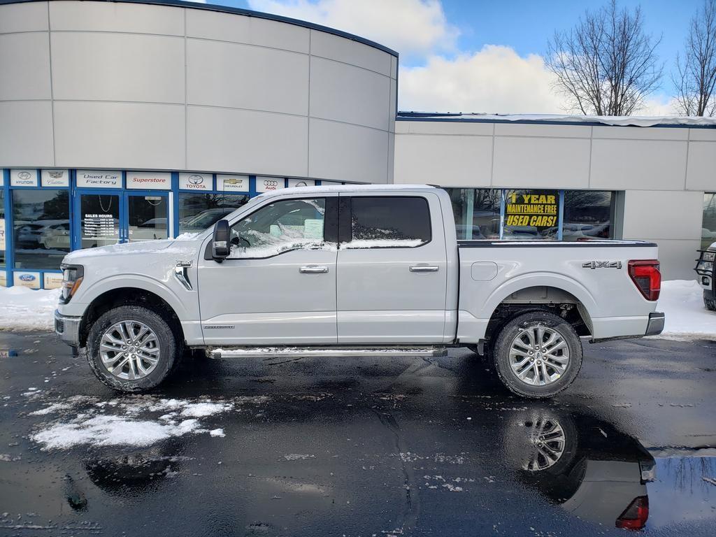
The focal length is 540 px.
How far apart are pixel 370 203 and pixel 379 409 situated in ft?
6.86

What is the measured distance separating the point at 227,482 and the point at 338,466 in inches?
31.5

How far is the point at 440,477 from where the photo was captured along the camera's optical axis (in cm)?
385

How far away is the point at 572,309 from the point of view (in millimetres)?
6004

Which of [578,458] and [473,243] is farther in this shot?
[473,243]

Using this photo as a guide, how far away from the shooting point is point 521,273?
18.1ft

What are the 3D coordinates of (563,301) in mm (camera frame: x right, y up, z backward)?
(2151, -341, -5688)

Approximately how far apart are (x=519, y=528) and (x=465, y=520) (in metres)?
0.31

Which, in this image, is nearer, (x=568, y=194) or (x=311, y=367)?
(x=311, y=367)

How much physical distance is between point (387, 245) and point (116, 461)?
3.09 meters

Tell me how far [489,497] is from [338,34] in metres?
12.9

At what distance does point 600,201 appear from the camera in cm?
1524

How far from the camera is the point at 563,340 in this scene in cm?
555

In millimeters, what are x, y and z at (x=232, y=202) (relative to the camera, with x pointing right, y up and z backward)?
(-3146, 1656, -13602)

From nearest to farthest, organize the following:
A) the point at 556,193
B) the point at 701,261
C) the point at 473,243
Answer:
the point at 473,243
the point at 701,261
the point at 556,193

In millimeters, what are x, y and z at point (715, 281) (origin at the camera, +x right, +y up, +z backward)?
(7023, -254, -10656)

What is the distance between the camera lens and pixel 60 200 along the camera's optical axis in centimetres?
1332

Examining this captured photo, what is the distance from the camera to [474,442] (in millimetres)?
4488

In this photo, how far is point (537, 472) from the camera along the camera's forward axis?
394 centimetres

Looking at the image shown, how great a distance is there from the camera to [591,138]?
47.9ft

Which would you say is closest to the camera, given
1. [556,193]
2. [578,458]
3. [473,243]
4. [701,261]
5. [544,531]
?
[544,531]

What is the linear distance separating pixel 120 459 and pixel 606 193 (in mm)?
14584

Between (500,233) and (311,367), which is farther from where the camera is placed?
(500,233)
